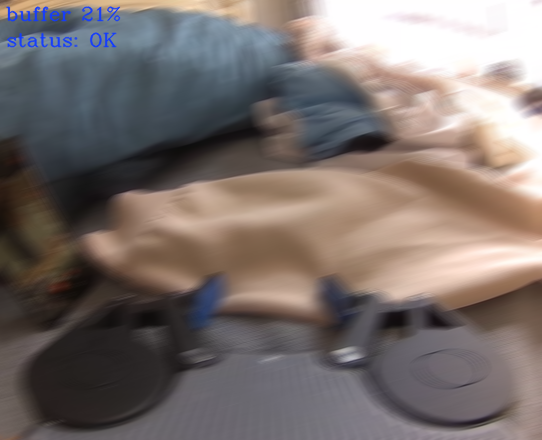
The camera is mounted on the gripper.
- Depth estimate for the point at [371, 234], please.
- 17.3 cm
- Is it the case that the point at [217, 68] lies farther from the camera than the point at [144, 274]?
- yes
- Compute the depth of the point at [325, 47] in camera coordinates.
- 45.2 cm
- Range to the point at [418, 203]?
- 18.8 cm
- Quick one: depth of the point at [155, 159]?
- 30.6 cm
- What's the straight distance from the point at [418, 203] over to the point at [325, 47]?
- 45.5 cm
